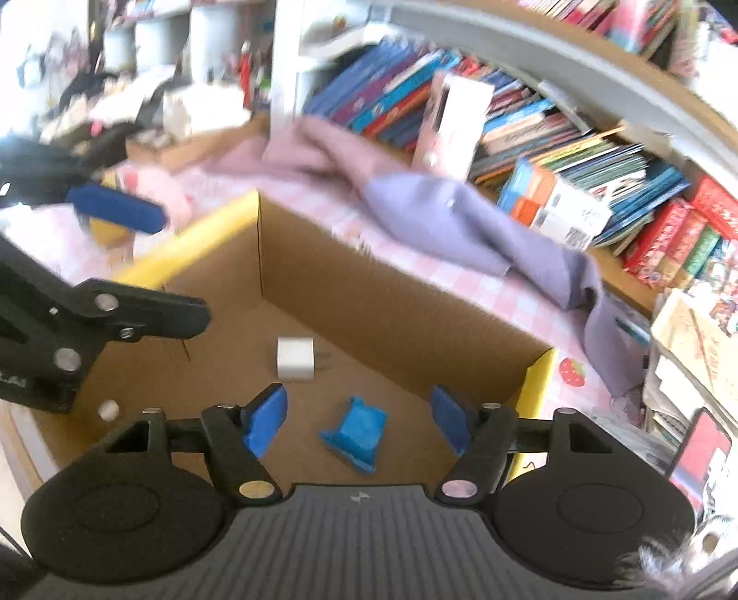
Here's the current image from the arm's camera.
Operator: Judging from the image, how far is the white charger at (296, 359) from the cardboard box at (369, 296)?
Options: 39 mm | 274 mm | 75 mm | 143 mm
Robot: 75 mm
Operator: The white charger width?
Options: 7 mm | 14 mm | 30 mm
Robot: 30 mm
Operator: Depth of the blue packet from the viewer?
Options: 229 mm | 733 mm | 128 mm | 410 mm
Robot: 229 mm
